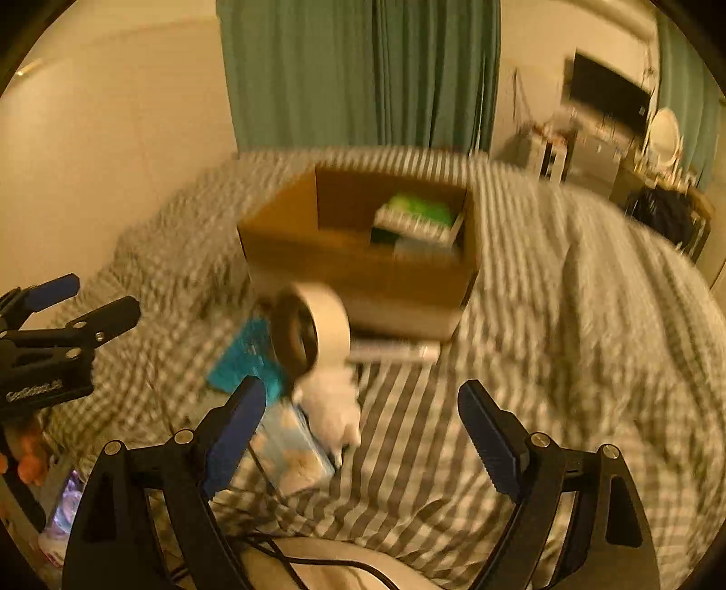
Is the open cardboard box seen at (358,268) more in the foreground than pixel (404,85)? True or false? true
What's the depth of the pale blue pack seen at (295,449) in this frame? about 19.2 centimetres
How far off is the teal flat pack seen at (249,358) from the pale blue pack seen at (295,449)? about 9.8 centimetres
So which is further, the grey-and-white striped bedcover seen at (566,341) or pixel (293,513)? the grey-and-white striped bedcover seen at (566,341)
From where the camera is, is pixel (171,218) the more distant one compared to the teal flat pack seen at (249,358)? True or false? true
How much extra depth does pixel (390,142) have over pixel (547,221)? about 163.7 centimetres
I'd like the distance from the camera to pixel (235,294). about 33.8 centimetres
